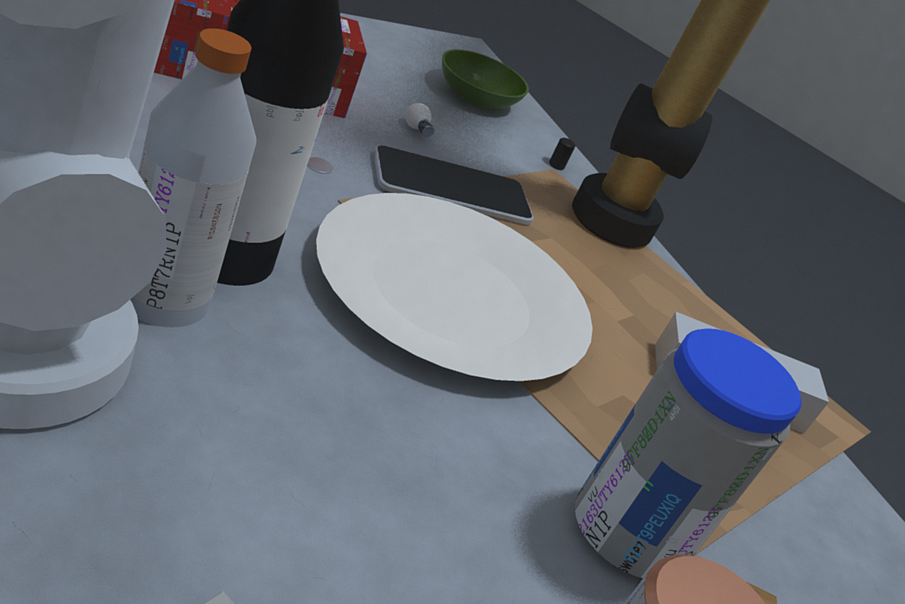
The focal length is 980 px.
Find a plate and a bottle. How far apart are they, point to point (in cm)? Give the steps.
Plate: at (454, 286), depth ≈ 81.3 cm
Bottle: at (196, 177), depth ≈ 59.2 cm
Gap across the image ≈ 16.8 cm
Depth gap = 81.3 − 59.2 = 22.1 cm
Straight-line distance = √(gap across the image² + depth gap²) = √(16.8² + 22.1²) = 27.8 cm
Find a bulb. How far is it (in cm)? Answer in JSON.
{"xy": [420, 119], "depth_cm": 101.2}
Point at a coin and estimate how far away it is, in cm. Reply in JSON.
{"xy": [319, 165], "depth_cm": 89.7}
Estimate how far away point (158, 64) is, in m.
0.921
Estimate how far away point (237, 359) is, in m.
0.659
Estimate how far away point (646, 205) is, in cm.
98.6
